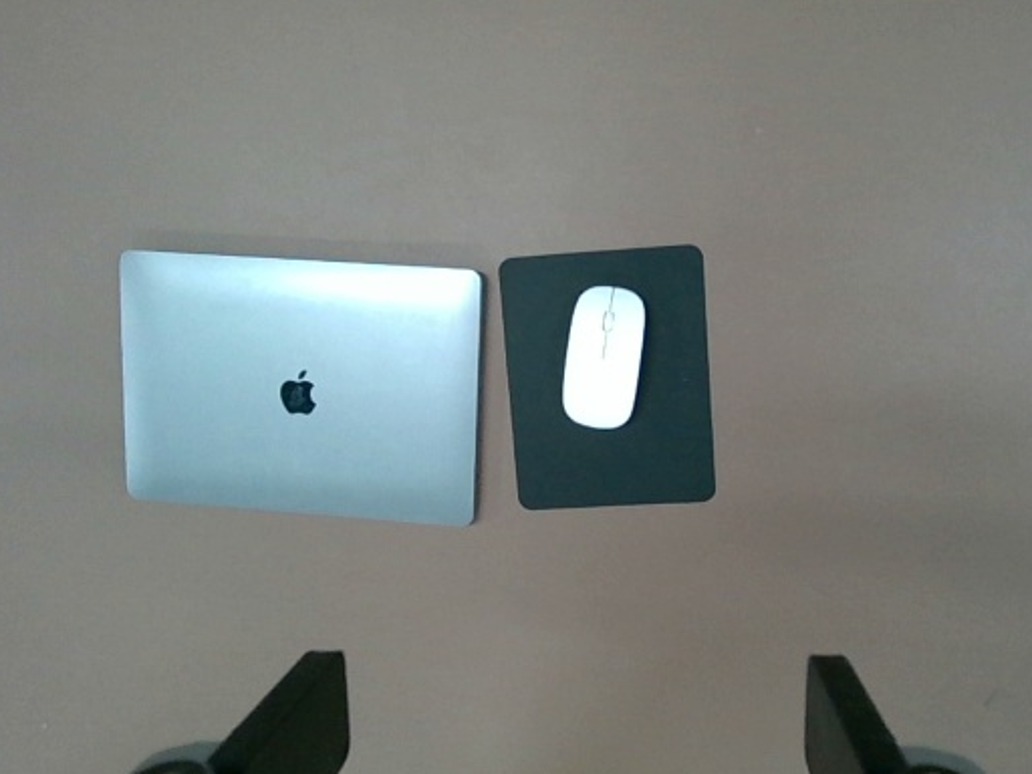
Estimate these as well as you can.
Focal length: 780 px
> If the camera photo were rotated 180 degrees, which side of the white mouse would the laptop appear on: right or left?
Right.
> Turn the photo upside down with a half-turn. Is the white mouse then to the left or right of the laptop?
Left.
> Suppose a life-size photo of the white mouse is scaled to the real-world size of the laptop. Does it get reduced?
No.
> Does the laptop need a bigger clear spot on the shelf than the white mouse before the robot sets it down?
Yes.
